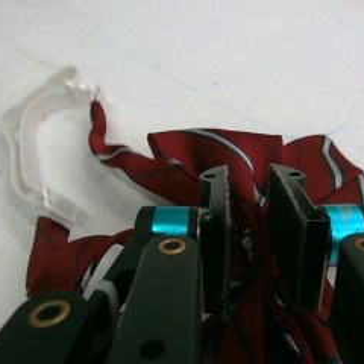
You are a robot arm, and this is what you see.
Less than 10 centimeters between the lens and the white counter near [273, 63]? (yes/no)
no
Which of the surface at [220, 34] and the surface at [50, 164] is the camera farther from?
the surface at [220, 34]
Is the gap between the camera and the surface at [211, 211] smaller than 11 centimeters? (yes/no)
yes
Has the surface at [179, 111] got more than 10 centimeters of space between it and the camera? (yes/no)
yes
Camera distance of the surface at [121, 166] (cm)? Round it.
15 centimeters
For the log: distance between the white counter near [273, 63] and the surface at [179, 111] (cm)? Round it.
8 centimeters
Which one is deeper in the image, the surface at [211, 178] or the surface at [264, 17]?
the surface at [264, 17]
